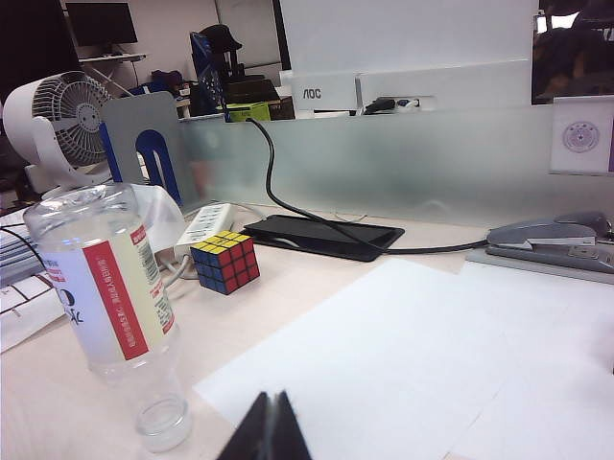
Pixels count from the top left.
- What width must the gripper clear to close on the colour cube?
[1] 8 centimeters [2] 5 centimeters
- [1]
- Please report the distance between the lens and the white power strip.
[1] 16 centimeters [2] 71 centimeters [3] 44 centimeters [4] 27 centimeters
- [2]
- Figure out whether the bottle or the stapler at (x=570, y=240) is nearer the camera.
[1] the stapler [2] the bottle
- [2]
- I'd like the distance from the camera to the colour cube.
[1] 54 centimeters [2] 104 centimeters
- [1]
